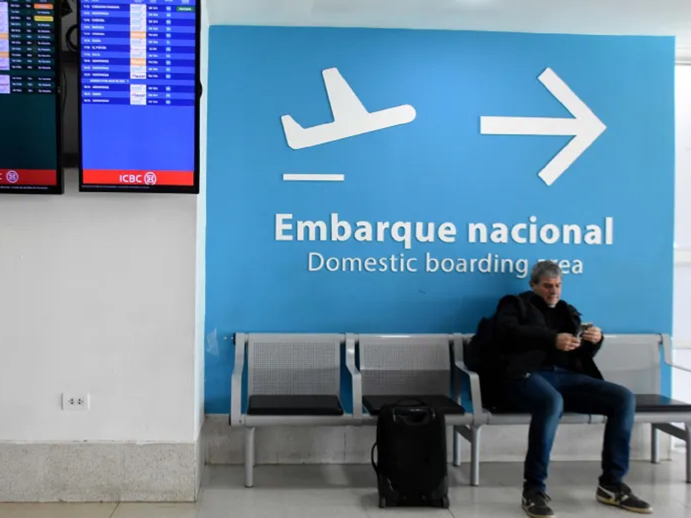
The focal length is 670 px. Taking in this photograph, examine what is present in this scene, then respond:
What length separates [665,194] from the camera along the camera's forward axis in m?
4.73

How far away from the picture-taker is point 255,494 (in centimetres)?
381

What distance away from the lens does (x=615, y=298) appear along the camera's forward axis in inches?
185

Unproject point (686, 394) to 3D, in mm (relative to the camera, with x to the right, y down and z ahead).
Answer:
(2439, 971, 4965)

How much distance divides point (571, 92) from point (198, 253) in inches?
107

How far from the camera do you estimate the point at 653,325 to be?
186 inches

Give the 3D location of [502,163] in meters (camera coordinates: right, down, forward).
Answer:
(1.05, -0.65, 4.58)

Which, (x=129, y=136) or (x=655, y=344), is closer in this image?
(x=129, y=136)

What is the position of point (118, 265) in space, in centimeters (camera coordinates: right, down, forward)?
(-124, 3, 359)

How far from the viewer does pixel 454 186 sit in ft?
14.9

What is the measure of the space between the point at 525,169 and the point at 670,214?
41.8 inches

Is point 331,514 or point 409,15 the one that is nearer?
point 331,514

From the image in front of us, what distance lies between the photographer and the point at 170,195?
360 cm

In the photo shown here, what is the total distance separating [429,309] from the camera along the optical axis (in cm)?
456

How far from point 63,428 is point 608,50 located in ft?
13.8

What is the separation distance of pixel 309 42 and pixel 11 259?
232cm

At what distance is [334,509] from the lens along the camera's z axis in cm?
362

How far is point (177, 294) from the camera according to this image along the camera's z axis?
3.63 m

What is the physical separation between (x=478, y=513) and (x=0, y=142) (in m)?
3.16

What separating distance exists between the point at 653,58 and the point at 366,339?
2.75 meters

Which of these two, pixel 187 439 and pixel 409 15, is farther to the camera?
pixel 409 15
